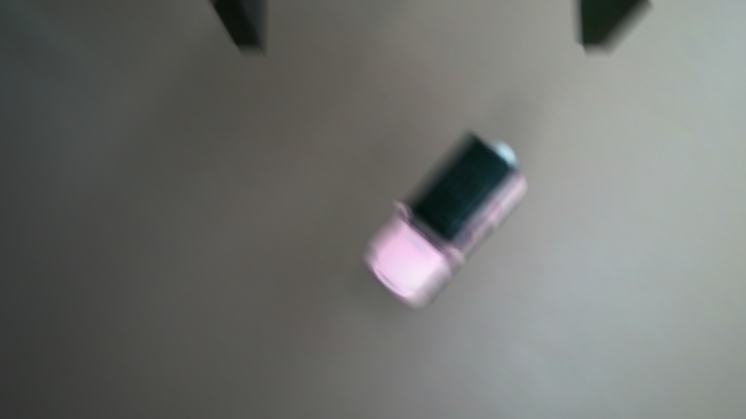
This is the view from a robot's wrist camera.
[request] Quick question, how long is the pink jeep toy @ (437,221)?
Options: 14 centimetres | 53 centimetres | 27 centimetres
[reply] 14 centimetres
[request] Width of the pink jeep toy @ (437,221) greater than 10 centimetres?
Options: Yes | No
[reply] No
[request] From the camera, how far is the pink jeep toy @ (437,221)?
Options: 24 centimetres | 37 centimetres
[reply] 37 centimetres
